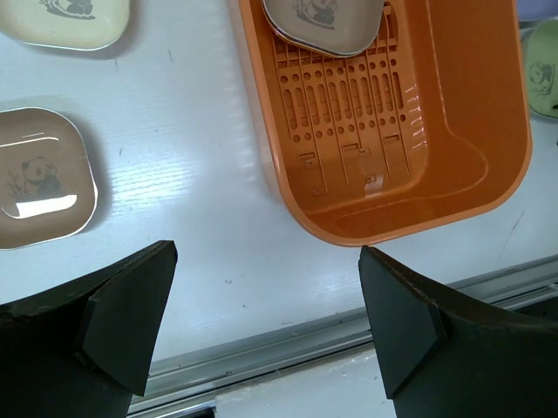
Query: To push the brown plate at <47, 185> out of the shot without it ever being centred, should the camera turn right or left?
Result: Right
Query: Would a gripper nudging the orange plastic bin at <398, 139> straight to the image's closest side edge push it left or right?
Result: Right
